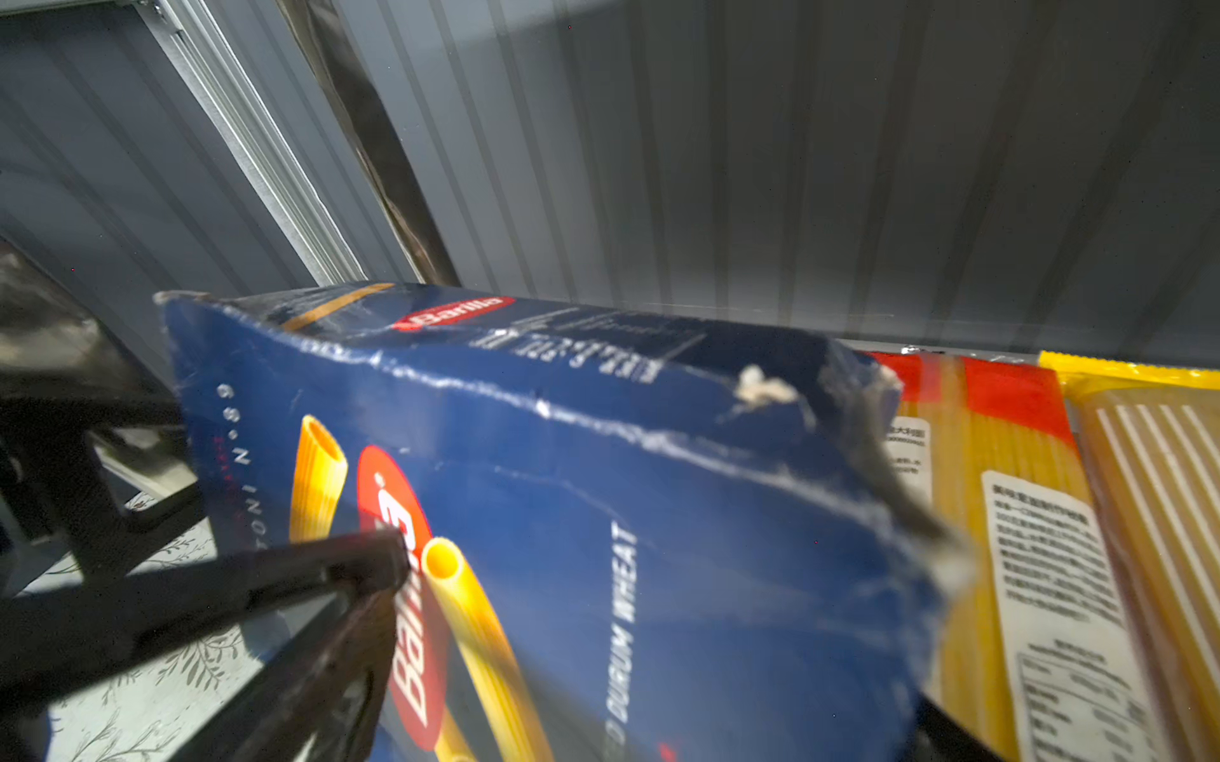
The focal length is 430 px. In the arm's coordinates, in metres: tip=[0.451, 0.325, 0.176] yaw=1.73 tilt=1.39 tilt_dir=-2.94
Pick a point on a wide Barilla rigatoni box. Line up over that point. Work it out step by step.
Wide Barilla rigatoni box: pixel (485, 446)
Where the gripper would land: (583, 615)
Error right in the picture ≈ -0.008 m
Error up in the picture ≈ 0.007 m
Picture right, in the arm's axes = (cos(yaw), sin(yaw)) = (cos(1.73), sin(1.73)) = (-0.159, 0.987)
Picture up, in the arm's axes = (-sin(yaw), cos(yaw)) = (-0.987, -0.159)
Move = error right × picture right + error up × picture up = -0.008 × (-0.159, 0.987) + 0.007 × (-0.987, -0.159) = (-0.006, -0.009) m
New position = tip + move = (0.451, 0.325) + (-0.006, -0.009) = (0.445, 0.316) m
Length of the move = √((-0.006)² + (-0.009)²) = 0.011 m
Lined up to begin with (within 0.02 m)? 0.011 < 0.02, so yes
